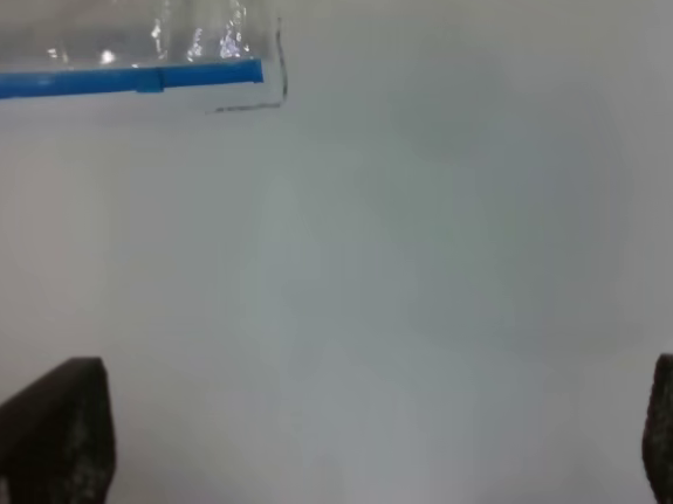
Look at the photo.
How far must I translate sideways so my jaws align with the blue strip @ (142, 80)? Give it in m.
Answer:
Maybe 0.096 metres left.
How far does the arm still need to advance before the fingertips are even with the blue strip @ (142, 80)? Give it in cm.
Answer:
The blue strip @ (142, 80) is 24.2 centimetres ahead.
